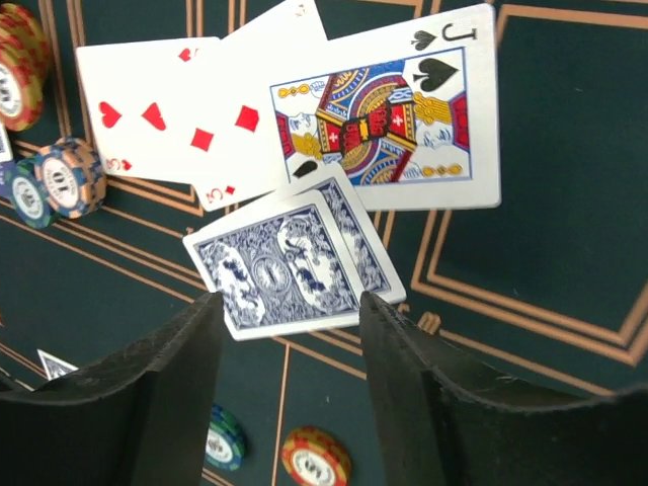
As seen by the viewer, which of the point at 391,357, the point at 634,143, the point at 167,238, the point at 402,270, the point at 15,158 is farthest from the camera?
the point at 15,158

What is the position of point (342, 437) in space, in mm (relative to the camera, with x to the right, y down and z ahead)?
(10, 104, 234)

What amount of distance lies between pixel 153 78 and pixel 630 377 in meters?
0.22

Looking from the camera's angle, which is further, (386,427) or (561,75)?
(561,75)

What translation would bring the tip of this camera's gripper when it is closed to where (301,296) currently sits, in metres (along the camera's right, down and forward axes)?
(0.002, -0.003, 0.059)

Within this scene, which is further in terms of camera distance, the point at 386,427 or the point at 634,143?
the point at 634,143

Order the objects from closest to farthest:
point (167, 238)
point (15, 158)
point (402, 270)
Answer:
1. point (402, 270)
2. point (167, 238)
3. point (15, 158)

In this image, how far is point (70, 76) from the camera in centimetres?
21.4

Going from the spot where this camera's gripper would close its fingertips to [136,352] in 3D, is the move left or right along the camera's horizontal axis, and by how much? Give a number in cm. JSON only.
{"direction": "left", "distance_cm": 2.7}

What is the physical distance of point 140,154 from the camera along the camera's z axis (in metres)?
0.21

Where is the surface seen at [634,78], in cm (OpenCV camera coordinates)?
(8.4, -4.5, 12.6)

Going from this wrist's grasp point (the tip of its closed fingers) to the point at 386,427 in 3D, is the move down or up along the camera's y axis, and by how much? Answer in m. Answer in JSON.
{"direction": "down", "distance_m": 0.018}

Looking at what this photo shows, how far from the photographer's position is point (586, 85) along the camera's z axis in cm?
13.1

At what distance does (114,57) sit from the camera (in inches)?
7.77

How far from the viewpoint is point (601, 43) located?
12.5 cm

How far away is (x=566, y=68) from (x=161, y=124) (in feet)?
0.53

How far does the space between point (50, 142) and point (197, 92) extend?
0.12 metres

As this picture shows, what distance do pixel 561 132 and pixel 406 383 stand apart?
0.311 ft

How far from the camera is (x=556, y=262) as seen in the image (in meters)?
0.15

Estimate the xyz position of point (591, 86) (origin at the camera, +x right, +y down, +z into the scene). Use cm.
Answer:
(7.6, -4.4, 13.0)

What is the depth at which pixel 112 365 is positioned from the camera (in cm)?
8.3

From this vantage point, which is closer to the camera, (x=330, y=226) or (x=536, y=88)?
(x=536, y=88)

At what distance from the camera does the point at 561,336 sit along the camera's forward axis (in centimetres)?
16.3

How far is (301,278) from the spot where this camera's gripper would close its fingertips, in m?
0.06

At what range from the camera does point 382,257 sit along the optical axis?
18.0cm

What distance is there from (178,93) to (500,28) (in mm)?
129

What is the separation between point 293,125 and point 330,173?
24mm
